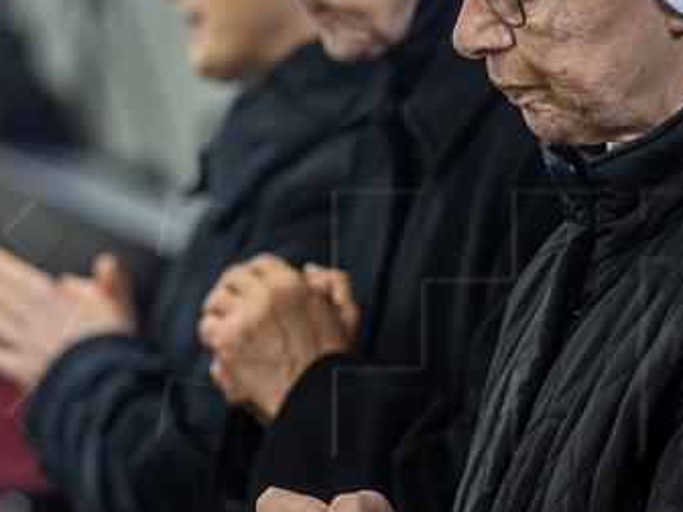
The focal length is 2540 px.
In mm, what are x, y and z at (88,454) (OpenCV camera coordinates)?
(-341, 267, 3440)

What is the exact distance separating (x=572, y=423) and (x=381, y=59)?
1020 millimetres

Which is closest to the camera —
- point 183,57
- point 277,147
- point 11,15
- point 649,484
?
point 649,484

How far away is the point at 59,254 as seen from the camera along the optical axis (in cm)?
399

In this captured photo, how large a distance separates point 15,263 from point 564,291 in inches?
57.5

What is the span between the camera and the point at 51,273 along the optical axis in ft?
12.4

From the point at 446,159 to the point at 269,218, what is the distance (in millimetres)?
455

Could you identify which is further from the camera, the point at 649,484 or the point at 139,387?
the point at 139,387

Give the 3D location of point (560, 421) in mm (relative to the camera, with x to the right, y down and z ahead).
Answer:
(201, 153, 2327)

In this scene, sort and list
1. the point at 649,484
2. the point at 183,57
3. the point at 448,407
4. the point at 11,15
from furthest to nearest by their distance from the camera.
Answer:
the point at 11,15 > the point at 183,57 > the point at 448,407 > the point at 649,484

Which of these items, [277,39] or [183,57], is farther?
[183,57]

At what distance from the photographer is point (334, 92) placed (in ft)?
11.2

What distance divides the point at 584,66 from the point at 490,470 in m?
0.40

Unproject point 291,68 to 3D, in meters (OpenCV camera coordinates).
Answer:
(-0.07, -0.26, 3.54)

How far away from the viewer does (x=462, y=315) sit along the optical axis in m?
2.87

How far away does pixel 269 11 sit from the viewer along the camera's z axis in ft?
11.9

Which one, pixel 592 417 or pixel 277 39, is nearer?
pixel 592 417

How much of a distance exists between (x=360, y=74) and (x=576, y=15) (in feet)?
3.12

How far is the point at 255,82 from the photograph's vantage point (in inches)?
144

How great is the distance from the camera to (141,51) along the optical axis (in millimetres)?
8345

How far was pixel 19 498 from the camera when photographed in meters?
4.41

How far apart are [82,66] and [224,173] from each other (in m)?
5.44

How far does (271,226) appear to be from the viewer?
3.38m
